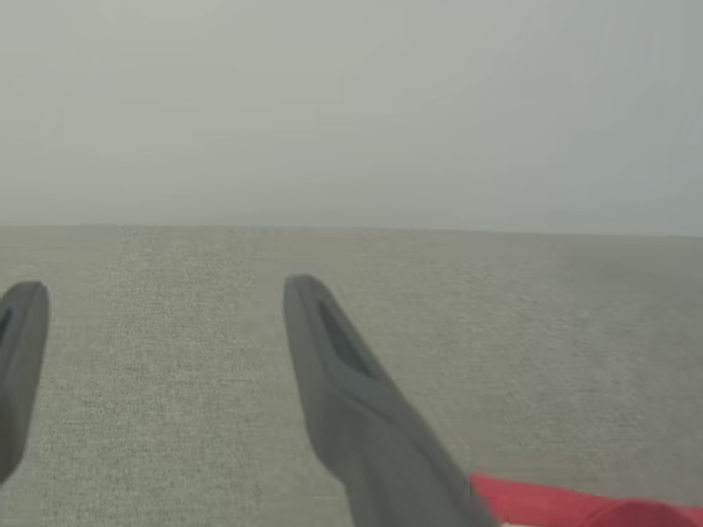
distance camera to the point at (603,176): 77 centimeters
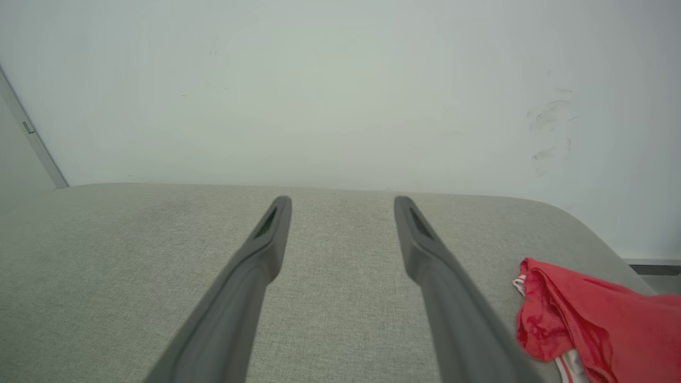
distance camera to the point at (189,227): 39 centimeters
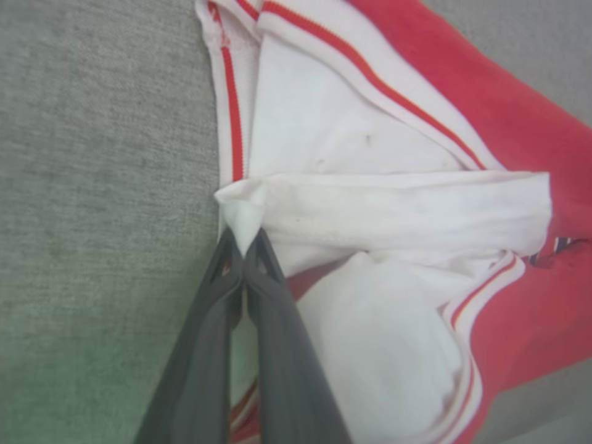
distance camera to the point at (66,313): 8 centimeters
